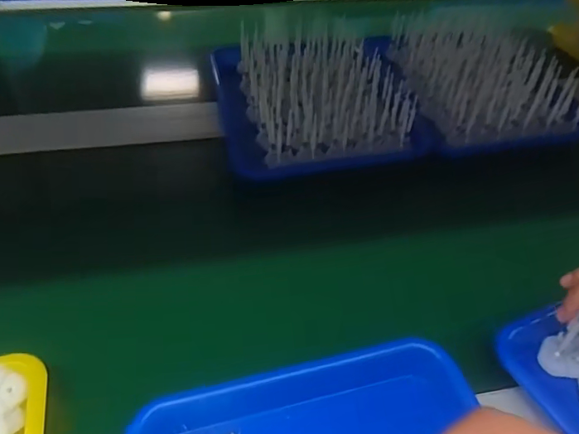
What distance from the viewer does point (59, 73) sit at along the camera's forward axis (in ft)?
3.66

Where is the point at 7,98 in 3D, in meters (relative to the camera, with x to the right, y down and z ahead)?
(-0.628, -0.263, 1.073)

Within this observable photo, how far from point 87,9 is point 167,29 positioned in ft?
0.61

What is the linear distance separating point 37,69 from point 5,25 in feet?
0.39

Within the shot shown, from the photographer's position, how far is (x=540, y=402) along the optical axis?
14.20 inches

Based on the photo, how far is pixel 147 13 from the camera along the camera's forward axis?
3.739ft

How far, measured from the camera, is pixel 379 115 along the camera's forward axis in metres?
0.60

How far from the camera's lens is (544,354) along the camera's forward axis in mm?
401

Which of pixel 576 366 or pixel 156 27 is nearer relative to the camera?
pixel 576 366

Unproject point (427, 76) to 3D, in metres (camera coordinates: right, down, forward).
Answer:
(0.200, -0.204, 0.701)

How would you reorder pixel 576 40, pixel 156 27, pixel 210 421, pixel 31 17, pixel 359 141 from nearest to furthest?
pixel 210 421, pixel 359 141, pixel 576 40, pixel 31 17, pixel 156 27

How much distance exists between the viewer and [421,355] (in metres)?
0.38

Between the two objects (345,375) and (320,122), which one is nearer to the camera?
(345,375)

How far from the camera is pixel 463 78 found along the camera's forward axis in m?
0.67

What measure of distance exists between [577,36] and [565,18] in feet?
0.14

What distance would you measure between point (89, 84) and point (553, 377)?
1146mm

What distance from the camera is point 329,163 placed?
0.59m

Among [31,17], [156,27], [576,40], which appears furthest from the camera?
[156,27]

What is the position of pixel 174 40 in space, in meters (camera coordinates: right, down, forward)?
(-0.287, -0.439, 1.201)

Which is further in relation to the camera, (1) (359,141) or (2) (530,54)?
(2) (530,54)

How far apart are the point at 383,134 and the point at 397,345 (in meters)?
0.29

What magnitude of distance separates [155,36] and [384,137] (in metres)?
0.82

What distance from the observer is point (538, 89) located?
0.63 meters
